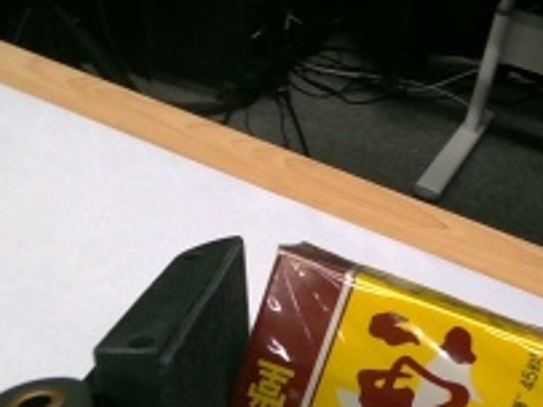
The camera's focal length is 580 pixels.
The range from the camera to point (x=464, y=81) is 77.1 inches.
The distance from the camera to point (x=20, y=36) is 59.5 inches.
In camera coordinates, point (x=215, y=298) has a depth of 3.2 inches.
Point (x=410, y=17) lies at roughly 70.4 inches from the camera.
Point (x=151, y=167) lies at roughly 16.7 inches from the camera.
